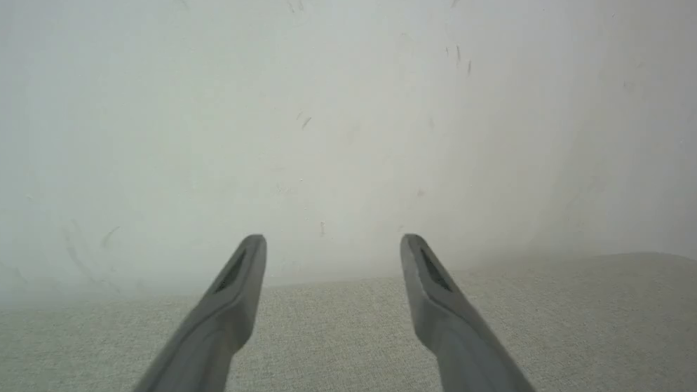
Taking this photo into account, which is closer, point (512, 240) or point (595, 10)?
point (595, 10)

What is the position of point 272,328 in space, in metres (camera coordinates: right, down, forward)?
(-0.056, 0.098, 0.255)

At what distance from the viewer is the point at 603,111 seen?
46.4 cm

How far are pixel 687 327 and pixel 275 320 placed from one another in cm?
34.8

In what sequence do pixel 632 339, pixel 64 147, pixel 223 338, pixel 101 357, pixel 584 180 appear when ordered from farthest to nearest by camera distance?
1. pixel 584 180
2. pixel 64 147
3. pixel 632 339
4. pixel 101 357
5. pixel 223 338

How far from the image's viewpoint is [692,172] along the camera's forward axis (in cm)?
57.7

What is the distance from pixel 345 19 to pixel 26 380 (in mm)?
359

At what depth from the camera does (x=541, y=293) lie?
32.4 centimetres

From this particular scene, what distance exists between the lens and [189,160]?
1.121 ft

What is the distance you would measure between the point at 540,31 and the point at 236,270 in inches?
17.40

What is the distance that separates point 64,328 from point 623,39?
0.650 meters

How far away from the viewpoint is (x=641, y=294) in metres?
0.336

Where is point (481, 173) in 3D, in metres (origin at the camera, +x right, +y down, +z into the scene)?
(0.173, -0.029, 0.451)

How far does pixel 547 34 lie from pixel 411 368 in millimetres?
392

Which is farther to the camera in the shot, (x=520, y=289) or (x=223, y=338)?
(x=520, y=289)

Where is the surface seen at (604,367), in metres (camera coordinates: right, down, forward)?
(0.176, 0.118, 0.233)

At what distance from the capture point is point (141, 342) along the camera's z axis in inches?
9.14

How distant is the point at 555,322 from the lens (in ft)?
0.919

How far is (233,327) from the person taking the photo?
3.03 inches

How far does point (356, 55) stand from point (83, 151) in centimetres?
27.2

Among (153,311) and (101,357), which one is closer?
(101,357)

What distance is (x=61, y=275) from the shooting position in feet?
1.175

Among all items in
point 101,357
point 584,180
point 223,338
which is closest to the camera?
point 223,338
